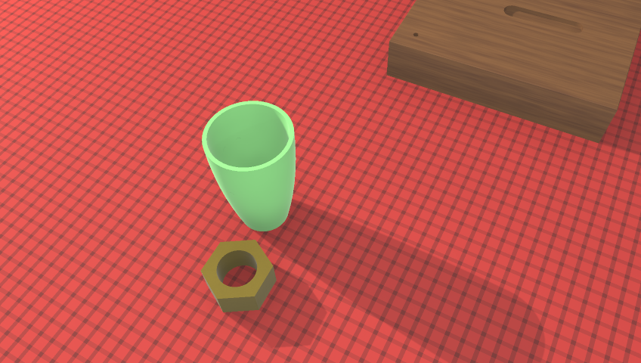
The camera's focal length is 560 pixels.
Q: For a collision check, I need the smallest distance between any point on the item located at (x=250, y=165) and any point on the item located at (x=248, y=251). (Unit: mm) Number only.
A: 13
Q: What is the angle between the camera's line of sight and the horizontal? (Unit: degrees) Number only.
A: 54
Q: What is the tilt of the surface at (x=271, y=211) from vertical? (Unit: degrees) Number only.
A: 9
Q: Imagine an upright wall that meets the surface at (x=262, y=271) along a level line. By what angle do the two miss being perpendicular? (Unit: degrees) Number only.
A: 0
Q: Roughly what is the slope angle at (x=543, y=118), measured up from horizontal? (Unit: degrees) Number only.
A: 90
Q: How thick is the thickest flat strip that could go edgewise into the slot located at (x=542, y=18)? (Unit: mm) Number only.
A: 14
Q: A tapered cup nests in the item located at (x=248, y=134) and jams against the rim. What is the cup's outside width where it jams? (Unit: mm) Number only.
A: 48
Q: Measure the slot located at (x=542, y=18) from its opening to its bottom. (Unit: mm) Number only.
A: 4
